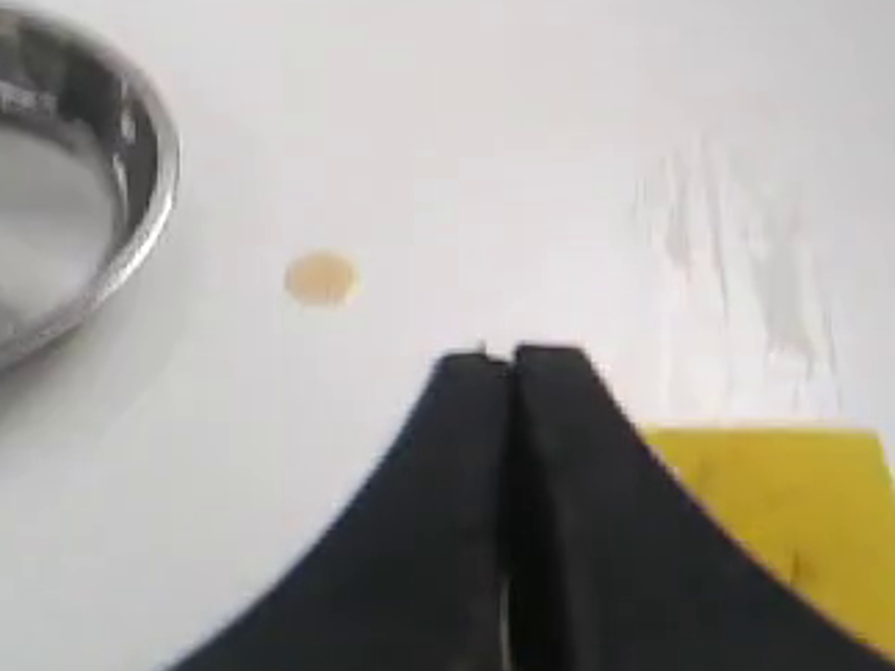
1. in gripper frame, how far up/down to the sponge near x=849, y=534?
18.2 cm down
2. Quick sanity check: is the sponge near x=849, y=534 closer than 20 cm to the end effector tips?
no
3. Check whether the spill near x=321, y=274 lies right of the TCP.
no
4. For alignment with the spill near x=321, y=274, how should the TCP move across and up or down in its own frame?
7.2 cm left; 17.0 cm down
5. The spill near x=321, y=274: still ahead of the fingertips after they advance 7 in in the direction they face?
yes
